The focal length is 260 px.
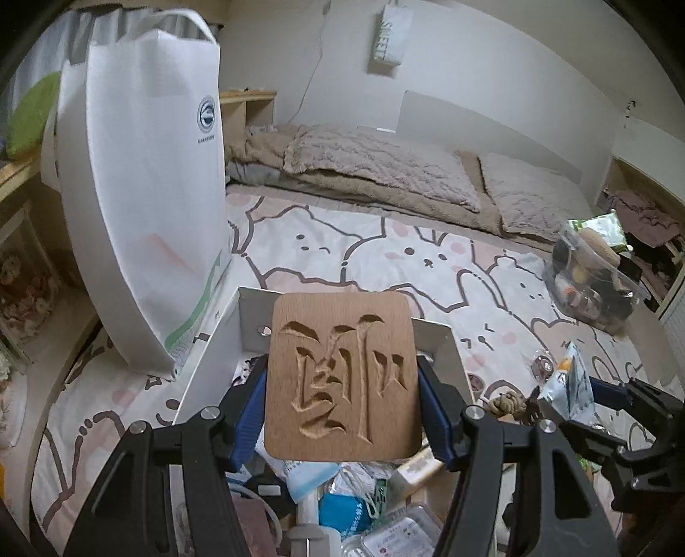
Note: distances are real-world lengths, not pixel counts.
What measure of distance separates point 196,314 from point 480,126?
1.299 meters

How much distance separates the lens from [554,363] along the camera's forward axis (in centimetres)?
40.5

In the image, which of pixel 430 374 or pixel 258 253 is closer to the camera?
pixel 430 374

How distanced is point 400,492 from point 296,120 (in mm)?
1286

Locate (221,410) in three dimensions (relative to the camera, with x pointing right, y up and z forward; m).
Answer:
(-0.040, -0.039, 0.076)

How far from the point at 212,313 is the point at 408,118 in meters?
1.106

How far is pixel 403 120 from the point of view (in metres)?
0.954

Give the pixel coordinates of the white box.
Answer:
(433, 332)

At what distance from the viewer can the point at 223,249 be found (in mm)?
383

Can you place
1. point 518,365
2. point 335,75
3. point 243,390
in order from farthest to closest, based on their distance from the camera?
point 335,75
point 518,365
point 243,390

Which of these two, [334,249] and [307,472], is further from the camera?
[334,249]

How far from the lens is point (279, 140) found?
75.5cm

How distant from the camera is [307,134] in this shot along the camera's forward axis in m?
0.745

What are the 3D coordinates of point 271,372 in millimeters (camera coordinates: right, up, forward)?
(-28, -32, 102)

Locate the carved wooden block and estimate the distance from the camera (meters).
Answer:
(340, 377), 0.101 meters

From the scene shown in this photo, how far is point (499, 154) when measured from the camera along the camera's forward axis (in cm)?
91.2

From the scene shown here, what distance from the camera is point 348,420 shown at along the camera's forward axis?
0.093 meters

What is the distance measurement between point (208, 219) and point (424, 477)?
1.242ft

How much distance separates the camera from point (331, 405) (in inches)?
3.78
